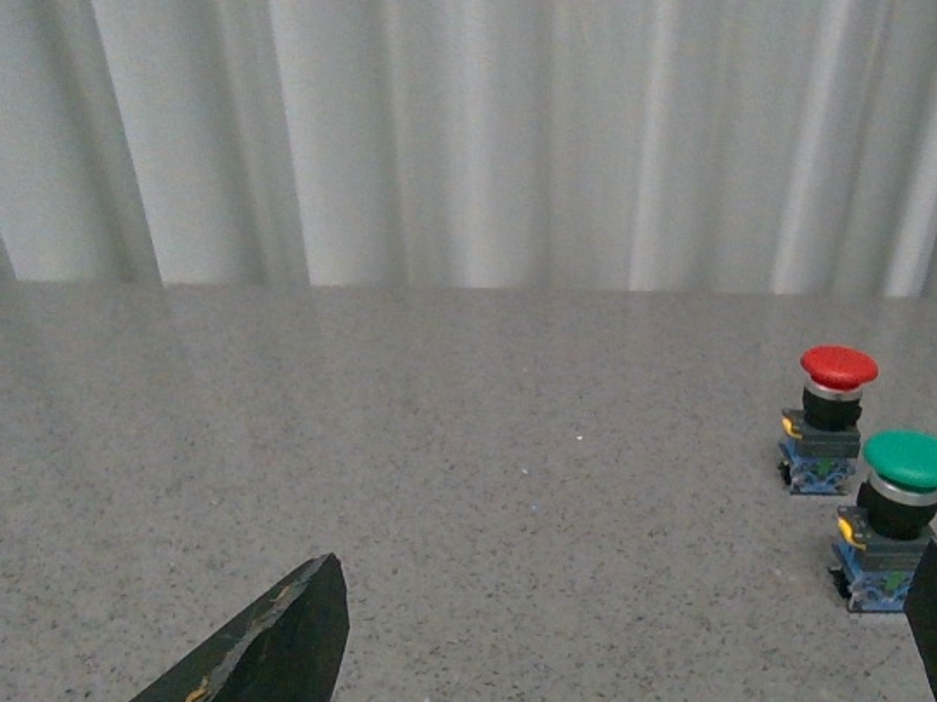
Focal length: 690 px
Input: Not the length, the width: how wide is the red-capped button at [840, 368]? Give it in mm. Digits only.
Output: 36
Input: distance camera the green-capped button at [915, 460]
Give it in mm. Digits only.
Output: 272
